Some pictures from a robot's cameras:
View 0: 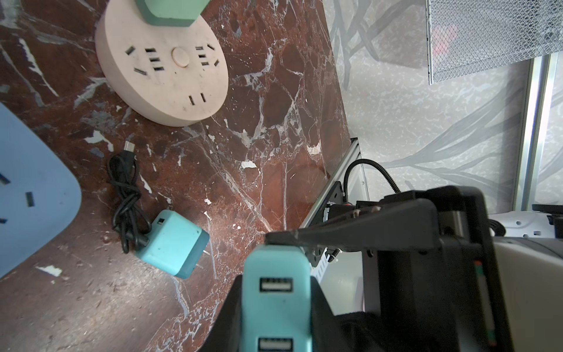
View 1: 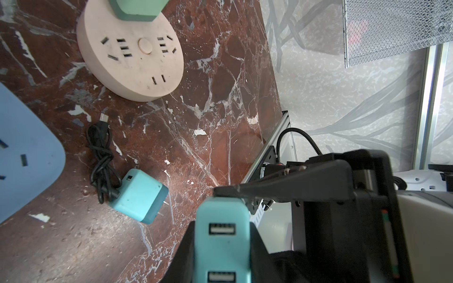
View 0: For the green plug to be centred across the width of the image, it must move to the right.
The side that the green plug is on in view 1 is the left.
